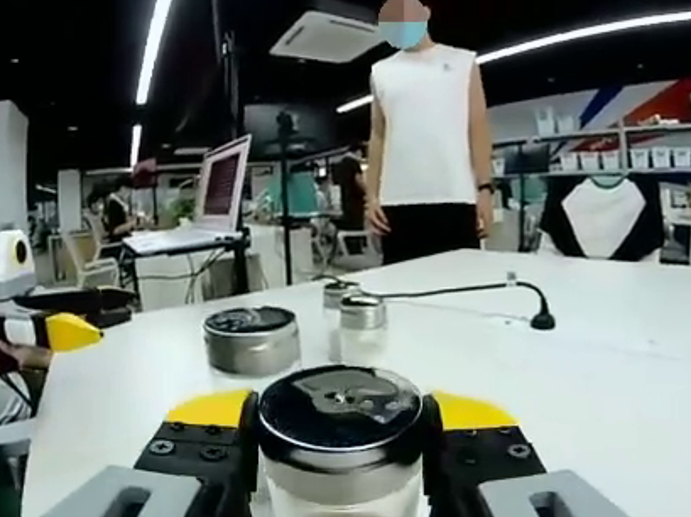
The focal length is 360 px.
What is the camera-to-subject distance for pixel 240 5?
2.42 meters

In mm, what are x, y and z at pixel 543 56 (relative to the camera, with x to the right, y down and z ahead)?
(2715, -2689, 3723)

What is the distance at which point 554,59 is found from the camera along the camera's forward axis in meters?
3.73

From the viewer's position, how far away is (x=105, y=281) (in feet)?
7.11

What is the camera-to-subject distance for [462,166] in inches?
48.49

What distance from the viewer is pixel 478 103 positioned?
48.23 inches

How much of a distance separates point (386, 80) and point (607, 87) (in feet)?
14.78

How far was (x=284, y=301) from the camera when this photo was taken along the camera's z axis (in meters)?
0.69

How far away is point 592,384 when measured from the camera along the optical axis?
0.28m

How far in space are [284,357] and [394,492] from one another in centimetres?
11.1

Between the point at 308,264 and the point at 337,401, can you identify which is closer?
the point at 337,401

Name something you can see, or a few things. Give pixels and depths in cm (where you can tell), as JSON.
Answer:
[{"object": "bottle", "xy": [342, 506], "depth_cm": 8.5}, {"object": "white desk", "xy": [683, 421]}]

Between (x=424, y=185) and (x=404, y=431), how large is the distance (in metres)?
1.26

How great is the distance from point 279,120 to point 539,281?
5.945ft

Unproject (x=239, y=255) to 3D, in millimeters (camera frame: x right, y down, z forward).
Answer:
(-308, -5, 1002)

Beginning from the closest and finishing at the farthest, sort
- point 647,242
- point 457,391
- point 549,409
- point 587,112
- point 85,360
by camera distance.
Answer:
point 549,409 < point 457,391 < point 85,360 < point 647,242 < point 587,112

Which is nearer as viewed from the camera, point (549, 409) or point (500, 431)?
point (500, 431)

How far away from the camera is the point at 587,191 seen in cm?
103.3
